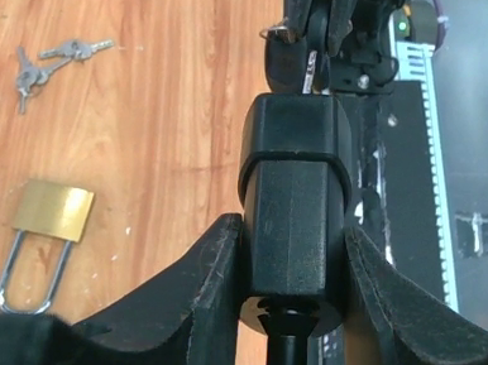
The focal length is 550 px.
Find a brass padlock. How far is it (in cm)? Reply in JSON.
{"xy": [56, 205], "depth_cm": 46.3}
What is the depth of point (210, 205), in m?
0.505
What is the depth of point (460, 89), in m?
0.606
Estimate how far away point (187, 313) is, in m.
0.082
